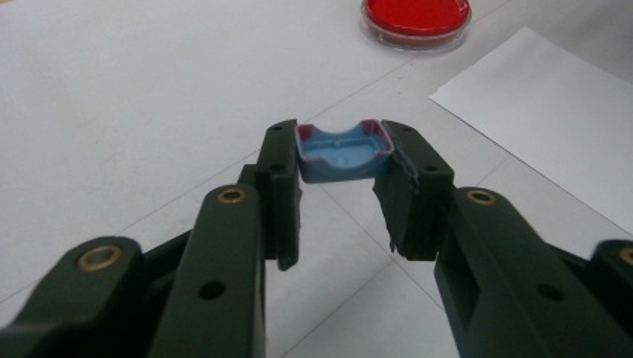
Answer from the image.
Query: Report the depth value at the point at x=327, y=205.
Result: 16.1 cm.
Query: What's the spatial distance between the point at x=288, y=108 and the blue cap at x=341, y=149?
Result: 12.6 cm.
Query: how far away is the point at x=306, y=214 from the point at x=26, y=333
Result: 12.2 cm.
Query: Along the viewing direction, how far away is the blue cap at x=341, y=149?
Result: 8.3 cm.
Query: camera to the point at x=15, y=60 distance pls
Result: 23.9 cm.
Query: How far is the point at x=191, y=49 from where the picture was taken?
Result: 24.0 cm.
